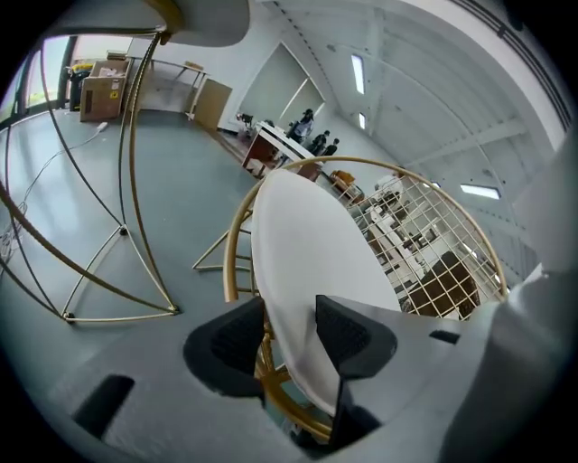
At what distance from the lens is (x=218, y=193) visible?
839 millimetres

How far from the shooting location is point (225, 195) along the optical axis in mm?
863

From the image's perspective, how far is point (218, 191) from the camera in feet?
2.786

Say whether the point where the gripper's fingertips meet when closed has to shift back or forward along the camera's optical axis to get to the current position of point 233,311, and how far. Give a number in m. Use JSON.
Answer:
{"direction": "back", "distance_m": 0.047}

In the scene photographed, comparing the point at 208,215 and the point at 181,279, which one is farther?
the point at 208,215

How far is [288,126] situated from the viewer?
4.206 m

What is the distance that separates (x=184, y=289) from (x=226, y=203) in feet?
1.851

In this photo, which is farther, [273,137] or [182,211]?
[273,137]

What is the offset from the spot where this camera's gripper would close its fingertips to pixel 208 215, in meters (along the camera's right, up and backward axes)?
(-0.445, 0.131, -0.571)

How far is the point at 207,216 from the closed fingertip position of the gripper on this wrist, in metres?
0.731

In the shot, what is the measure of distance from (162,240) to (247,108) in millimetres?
3781

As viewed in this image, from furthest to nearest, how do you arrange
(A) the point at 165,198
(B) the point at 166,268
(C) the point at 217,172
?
1. (C) the point at 217,172
2. (A) the point at 165,198
3. (B) the point at 166,268

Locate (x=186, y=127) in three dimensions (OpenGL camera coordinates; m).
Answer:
(-1.279, 1.281, -1.234)

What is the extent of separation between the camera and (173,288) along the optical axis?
0.383 meters

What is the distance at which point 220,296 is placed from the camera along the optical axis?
0.474 metres

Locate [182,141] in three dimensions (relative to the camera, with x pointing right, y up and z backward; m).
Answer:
(-1.037, 0.869, -1.002)

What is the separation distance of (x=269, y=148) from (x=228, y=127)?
227.2 cm

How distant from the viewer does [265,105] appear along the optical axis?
114.76 inches

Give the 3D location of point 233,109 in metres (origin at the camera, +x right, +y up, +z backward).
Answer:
(-1.211, 2.645, -2.311)

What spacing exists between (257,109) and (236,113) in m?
0.787

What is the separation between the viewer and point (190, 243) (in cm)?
52.8

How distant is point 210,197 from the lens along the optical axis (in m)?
0.776

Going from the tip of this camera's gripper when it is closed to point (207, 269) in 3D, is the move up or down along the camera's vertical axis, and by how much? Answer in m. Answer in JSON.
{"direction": "down", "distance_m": 0.111}

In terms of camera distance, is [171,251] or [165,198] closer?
[171,251]

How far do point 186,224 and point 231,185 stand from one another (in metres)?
0.513

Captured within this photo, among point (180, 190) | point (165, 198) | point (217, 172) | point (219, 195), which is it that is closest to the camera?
point (165, 198)

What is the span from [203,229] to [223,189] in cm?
39.9
